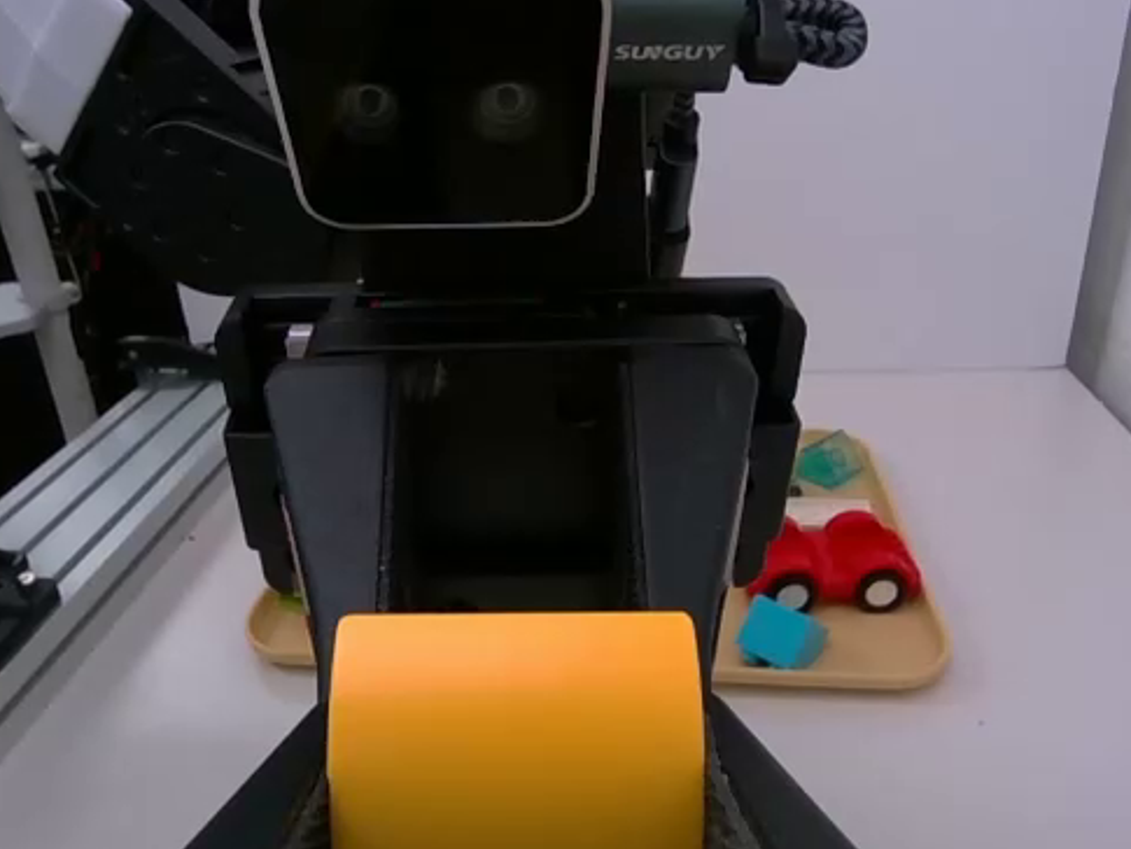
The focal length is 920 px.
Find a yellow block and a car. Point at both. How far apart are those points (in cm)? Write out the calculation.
Yellow block: at (518, 752), depth ≈ 7.7 cm
Car: at (856, 563), depth ≈ 49.8 cm
Difference across the image ≈ 19.7 cm
Depth difference = 49.8 − 7.7 = 42.1 cm
Straight-line distance = √(difference across the image² + depth difference²) = √(19.7² + 42.1²) = 46.5 cm
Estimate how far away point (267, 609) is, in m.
0.533
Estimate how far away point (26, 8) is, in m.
0.221
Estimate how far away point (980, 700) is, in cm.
44.0
